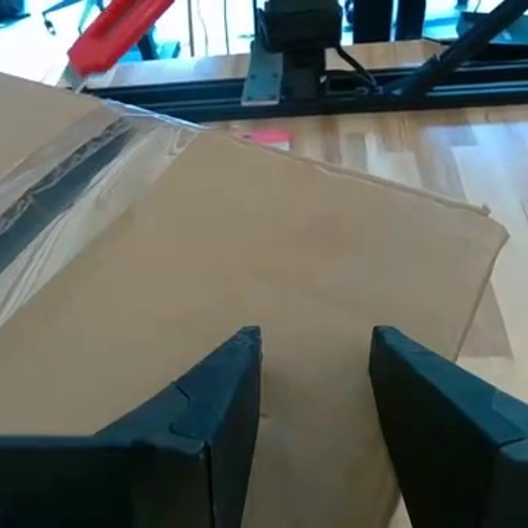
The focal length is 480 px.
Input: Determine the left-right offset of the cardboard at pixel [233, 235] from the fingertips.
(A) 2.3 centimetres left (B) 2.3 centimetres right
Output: (A)
